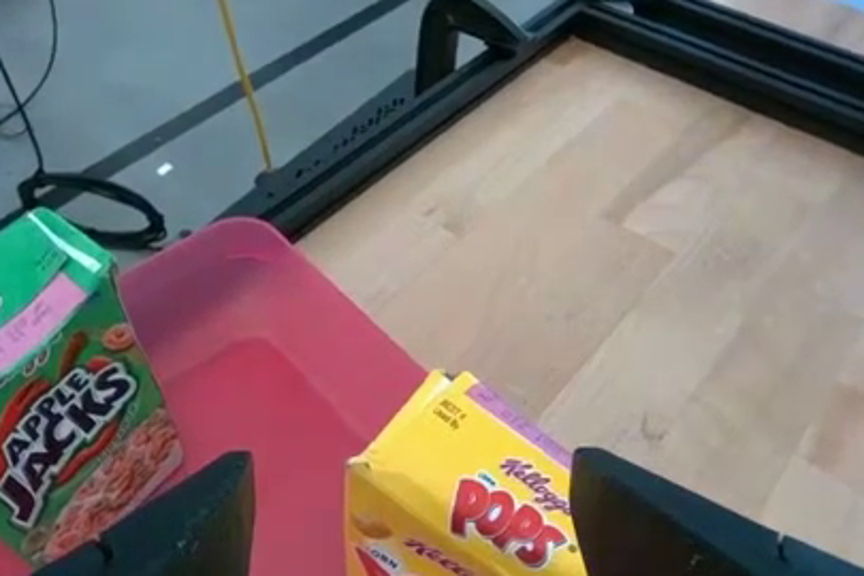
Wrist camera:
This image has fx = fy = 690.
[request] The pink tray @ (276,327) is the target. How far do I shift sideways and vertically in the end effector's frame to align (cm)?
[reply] 4.3 cm left, 4.4 cm down.
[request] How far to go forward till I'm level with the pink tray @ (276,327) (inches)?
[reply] About 8.3 in.
